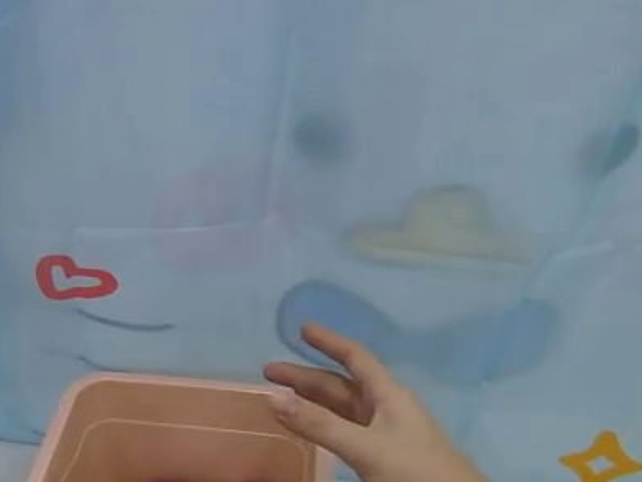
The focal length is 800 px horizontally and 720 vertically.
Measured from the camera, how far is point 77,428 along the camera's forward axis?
0.653 m

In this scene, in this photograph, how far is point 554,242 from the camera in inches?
24.76

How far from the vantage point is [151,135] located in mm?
583

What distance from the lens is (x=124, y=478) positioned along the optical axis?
0.747 meters

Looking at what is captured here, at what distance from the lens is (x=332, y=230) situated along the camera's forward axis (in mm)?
618

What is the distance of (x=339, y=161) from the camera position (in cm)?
58.9

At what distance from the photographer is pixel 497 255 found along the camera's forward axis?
0.632 m

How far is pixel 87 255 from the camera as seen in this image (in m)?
0.644

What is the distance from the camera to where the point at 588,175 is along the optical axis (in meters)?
0.596
